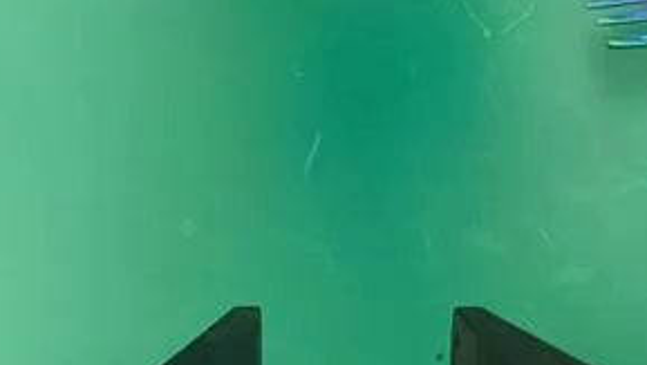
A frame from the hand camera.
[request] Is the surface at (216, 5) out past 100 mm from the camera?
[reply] Yes.
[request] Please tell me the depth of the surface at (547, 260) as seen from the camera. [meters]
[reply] 0.194 m.
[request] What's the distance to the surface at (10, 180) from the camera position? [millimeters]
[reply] 271 mm.
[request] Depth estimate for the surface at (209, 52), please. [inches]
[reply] 9.9 in.
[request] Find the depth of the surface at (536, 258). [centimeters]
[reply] 19.5 cm.
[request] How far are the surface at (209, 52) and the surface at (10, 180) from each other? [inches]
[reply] 3.7 in.
